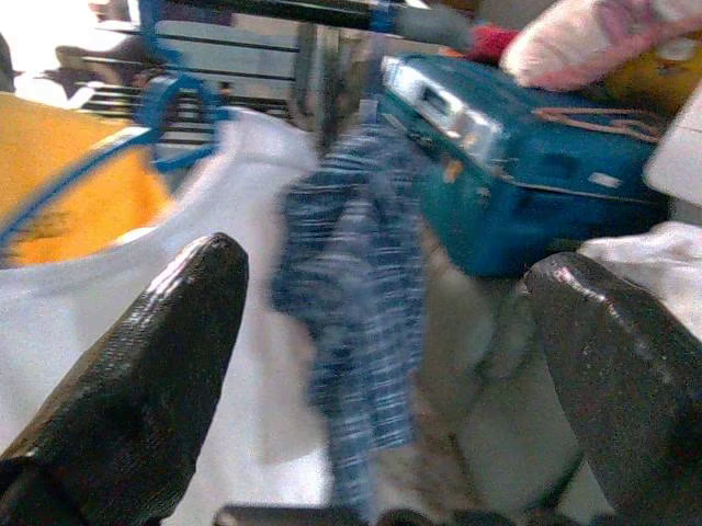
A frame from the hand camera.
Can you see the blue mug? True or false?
false
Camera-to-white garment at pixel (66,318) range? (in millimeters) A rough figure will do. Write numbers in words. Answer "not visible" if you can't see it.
two hundred fifty millimetres
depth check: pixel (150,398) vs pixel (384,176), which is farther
pixel (384,176)
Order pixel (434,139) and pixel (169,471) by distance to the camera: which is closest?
pixel (169,471)
